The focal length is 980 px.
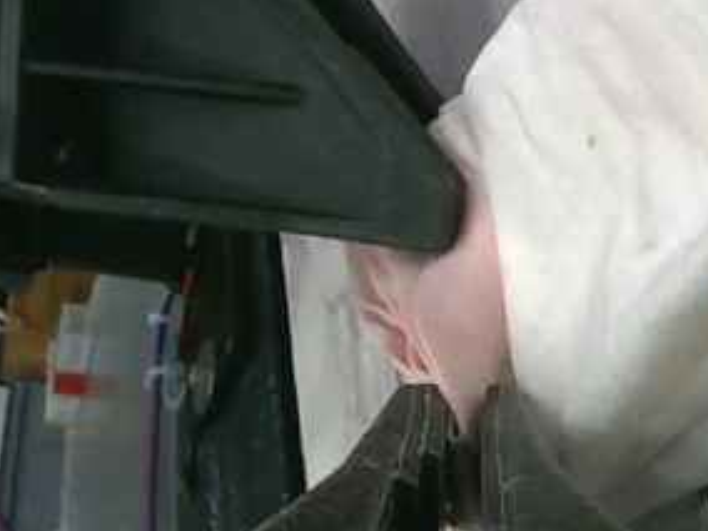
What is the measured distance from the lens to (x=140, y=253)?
1.434ft

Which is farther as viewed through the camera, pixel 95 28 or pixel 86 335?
pixel 86 335

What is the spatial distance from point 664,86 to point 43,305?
250.4 centimetres

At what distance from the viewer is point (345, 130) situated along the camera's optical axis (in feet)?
0.55

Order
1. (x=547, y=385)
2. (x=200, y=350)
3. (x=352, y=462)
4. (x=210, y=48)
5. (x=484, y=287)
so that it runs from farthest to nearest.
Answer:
1. (x=200, y=350)
2. (x=210, y=48)
3. (x=484, y=287)
4. (x=547, y=385)
5. (x=352, y=462)

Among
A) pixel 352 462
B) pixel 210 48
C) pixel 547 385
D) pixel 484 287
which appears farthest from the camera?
pixel 210 48

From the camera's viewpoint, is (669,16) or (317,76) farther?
(317,76)

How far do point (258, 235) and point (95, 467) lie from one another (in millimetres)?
390

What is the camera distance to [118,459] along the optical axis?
2.030ft

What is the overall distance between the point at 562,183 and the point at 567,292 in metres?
0.02

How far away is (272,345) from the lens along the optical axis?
0.35 meters

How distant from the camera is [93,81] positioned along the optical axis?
0.602ft

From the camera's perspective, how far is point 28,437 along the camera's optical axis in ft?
7.68

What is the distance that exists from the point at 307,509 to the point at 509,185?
71 mm

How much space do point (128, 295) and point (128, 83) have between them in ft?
1.75

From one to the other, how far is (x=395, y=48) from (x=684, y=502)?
107 mm

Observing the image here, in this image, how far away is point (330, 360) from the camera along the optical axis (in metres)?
0.28

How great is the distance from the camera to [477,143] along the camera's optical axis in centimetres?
15.7

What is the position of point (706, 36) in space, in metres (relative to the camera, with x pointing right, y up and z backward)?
(0.042, 0.027, -0.112)

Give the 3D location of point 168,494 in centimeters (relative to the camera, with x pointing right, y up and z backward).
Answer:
(-8.3, -10.5, -46.2)

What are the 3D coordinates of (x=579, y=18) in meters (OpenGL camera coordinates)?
(0.032, 0.035, -0.135)

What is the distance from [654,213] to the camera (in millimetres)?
116

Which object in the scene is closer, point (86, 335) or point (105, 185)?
point (105, 185)
